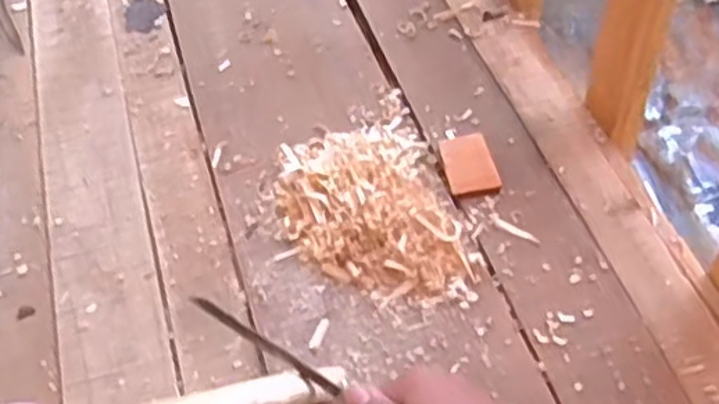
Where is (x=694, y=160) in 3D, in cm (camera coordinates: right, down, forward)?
(50.3, -6.5, 128.0)

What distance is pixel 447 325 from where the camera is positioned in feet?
2.16

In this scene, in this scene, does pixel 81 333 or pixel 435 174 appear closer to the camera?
pixel 81 333

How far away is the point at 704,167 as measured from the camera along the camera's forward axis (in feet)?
4.18

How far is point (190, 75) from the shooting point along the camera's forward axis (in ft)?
2.73

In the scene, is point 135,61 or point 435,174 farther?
point 135,61

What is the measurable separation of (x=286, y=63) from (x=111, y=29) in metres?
0.20

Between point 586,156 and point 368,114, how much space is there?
20.5 centimetres

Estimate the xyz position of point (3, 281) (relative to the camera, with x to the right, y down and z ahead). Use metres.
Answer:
(-0.297, 0.065, 0.681)

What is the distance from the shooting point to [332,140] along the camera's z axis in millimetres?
764

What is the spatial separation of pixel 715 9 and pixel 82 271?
1224mm

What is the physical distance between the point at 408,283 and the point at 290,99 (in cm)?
24.0

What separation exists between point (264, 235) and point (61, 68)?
1.022 feet

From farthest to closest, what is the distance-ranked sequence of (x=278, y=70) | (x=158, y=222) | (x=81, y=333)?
(x=278, y=70)
(x=158, y=222)
(x=81, y=333)

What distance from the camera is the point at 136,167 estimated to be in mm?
758

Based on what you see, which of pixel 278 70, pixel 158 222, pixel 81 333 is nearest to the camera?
pixel 81 333

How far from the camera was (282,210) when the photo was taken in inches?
28.24

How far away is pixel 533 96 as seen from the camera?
810mm

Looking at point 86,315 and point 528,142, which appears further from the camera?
point 528,142

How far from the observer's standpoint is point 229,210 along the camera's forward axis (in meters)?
0.73

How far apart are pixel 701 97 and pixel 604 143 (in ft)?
2.12

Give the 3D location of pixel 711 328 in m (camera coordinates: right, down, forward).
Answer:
(0.270, 0.096, 0.664)

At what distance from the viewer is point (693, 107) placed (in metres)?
1.32
